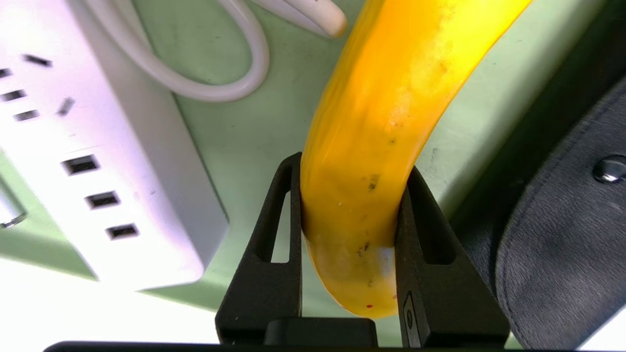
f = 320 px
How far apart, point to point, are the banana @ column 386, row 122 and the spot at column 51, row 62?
9.3 centimeters
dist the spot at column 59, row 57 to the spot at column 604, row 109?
15.8 centimeters
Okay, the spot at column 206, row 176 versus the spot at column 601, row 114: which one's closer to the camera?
The spot at column 601, row 114
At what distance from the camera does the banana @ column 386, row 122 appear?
7.9 centimeters
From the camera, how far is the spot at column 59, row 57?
8.6 centimeters
